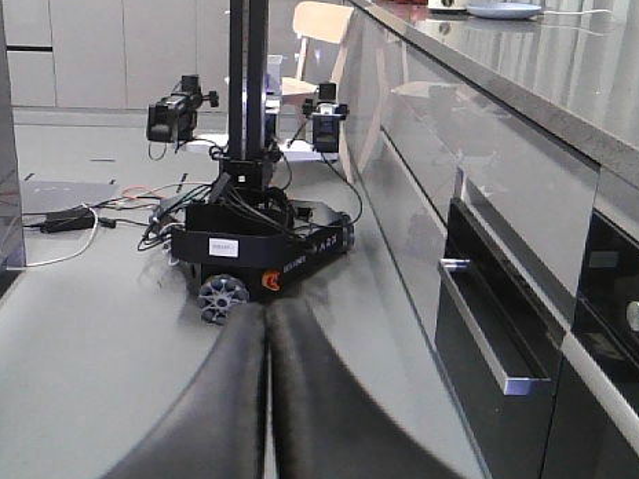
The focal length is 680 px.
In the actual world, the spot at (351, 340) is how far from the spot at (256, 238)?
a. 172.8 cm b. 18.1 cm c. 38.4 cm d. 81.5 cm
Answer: c
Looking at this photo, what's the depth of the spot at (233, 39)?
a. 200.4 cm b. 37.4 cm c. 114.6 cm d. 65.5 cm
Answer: a
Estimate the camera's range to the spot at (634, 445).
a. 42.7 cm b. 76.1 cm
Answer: b
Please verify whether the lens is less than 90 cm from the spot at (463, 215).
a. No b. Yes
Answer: a
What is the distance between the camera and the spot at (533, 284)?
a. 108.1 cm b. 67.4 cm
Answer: a
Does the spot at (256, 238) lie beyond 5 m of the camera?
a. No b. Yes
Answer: a
